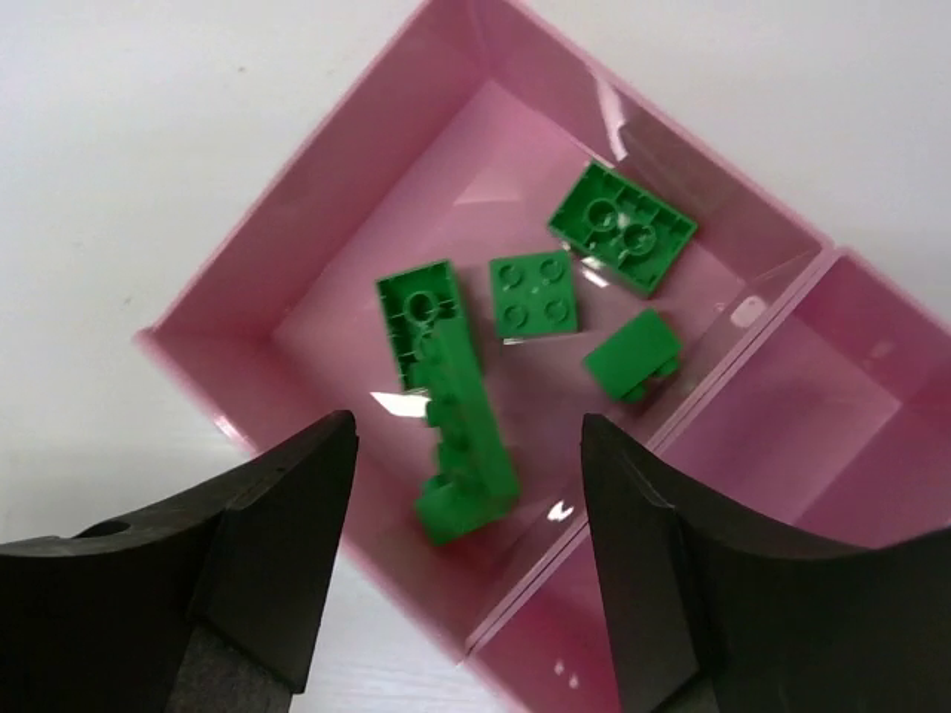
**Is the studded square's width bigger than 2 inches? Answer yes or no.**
No.

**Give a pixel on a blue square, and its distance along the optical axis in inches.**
Blue square not visible.

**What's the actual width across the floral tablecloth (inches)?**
Not in the image.

